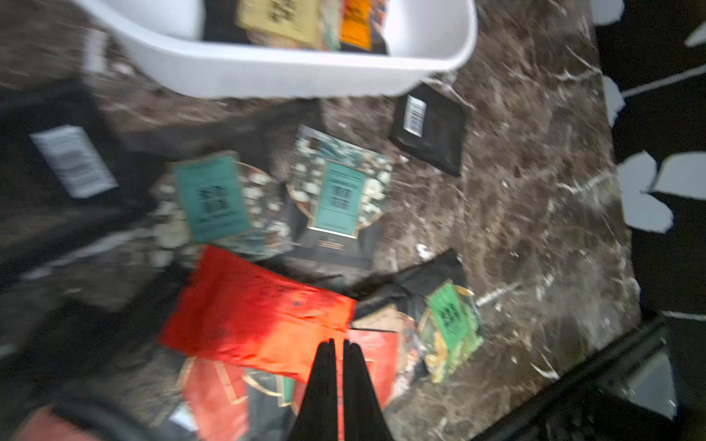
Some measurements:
Looking down the gripper's axis, the fingertips are behind the red-orange sachet at (260, 308) by 4.5 cm.
Lining my fingers up with the red-orange sachet at (260, 308) takes a sideways move of 5.1 cm left.
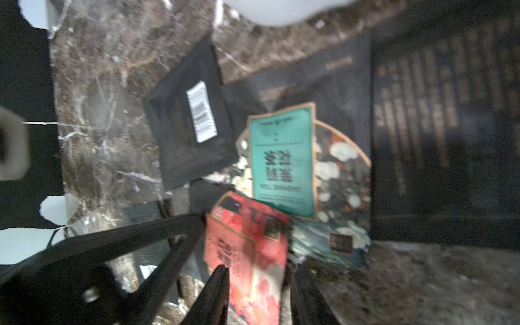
Looking down the gripper's axis, the fingertips are behind the red tea bag at (247, 239) by 1.7 cm.
Lining my fingers up with the green tea bag at (281, 163) takes a sideways move of 1.2 cm right.
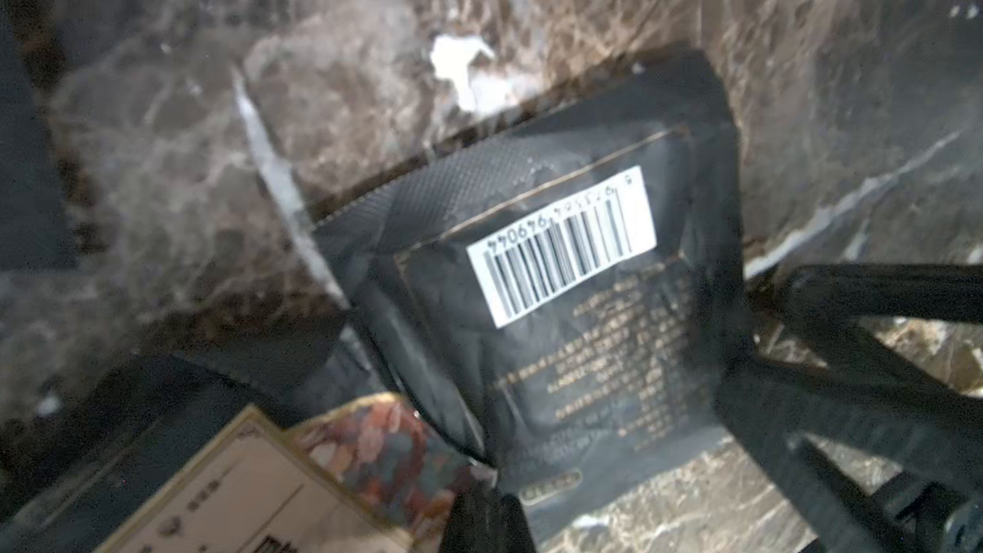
Looking down the gripper's axis, the fingertips are behind the black barcoded tea bag at (559, 299) by 0.7 cm.
Lining my fingers up with the black barcoded tea bag at (559, 299) takes a sideways move of 1.1 cm right.
